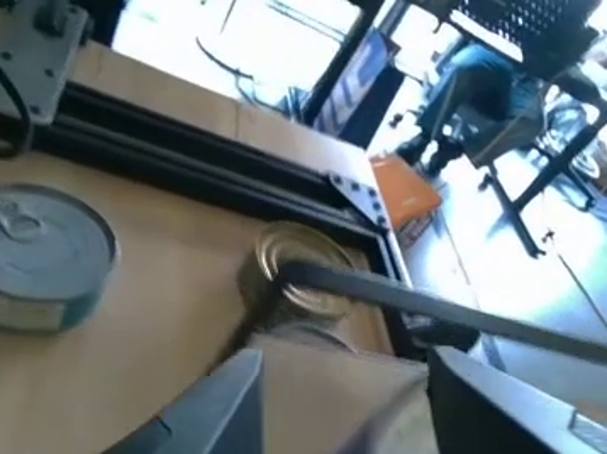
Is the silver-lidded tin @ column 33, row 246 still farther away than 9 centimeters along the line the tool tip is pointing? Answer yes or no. yes
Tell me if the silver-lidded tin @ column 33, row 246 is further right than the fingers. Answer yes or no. no
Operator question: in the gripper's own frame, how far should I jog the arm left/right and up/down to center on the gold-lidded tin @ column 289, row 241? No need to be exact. left 2 centimeters; down 7 centimeters
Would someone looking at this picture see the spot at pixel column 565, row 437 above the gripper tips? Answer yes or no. no
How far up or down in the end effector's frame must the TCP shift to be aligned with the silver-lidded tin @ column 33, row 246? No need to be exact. down 3 centimeters
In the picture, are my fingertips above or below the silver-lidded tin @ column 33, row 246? below
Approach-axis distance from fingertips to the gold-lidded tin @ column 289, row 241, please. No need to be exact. 32 centimeters
